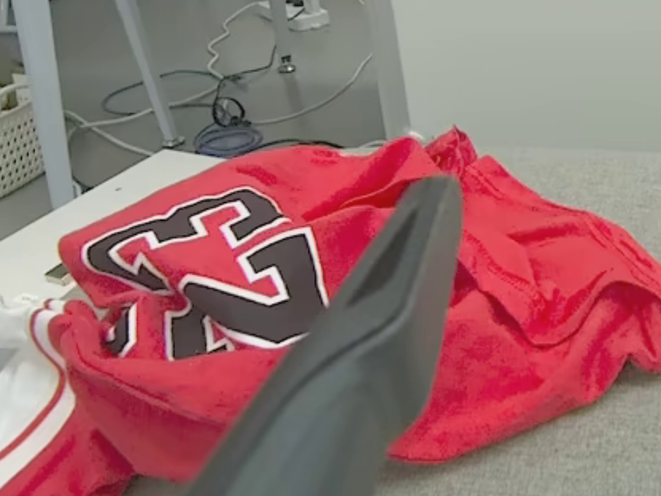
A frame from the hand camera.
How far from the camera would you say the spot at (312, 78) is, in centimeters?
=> 173 centimetres
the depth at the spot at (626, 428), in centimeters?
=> 27 centimetres
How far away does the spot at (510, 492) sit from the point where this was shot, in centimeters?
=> 27 centimetres
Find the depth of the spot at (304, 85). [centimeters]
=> 171 centimetres
